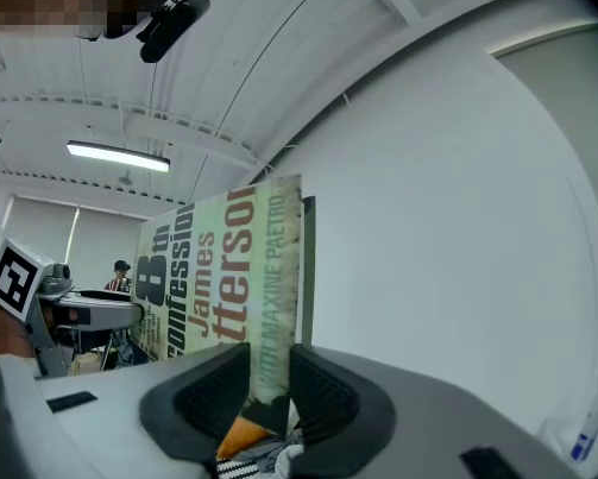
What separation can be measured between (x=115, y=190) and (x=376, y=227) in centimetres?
389.0

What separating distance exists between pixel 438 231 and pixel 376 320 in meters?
0.64

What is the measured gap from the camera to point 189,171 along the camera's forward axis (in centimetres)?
205.7

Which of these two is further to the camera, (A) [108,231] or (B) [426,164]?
(A) [108,231]

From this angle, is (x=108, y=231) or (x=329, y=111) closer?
(x=329, y=111)

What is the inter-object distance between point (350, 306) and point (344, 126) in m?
1.51

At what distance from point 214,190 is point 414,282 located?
8.734 ft

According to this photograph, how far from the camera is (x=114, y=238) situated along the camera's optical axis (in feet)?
7.93

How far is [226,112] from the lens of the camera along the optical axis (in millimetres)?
1398

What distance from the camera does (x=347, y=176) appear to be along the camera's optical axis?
1604 mm

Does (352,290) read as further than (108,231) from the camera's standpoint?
No

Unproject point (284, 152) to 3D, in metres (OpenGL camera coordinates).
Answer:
(-0.159, 1.109, -2.198)

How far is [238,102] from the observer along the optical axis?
4.358 feet

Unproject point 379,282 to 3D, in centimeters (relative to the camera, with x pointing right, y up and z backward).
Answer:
(52.9, -26.7, -111.4)

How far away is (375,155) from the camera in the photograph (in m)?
1.40

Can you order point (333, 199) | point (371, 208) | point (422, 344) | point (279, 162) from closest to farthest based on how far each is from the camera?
point (422, 344)
point (371, 208)
point (333, 199)
point (279, 162)

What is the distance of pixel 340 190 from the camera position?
64.45 inches

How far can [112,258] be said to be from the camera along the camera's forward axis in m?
2.31

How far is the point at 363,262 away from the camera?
4.141 ft

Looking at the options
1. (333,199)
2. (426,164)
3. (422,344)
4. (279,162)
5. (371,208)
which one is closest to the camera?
(422,344)

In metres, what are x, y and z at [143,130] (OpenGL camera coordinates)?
(-1.524, 1.186, -1.293)

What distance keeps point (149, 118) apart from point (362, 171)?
2082mm

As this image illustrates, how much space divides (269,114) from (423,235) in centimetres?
155.7
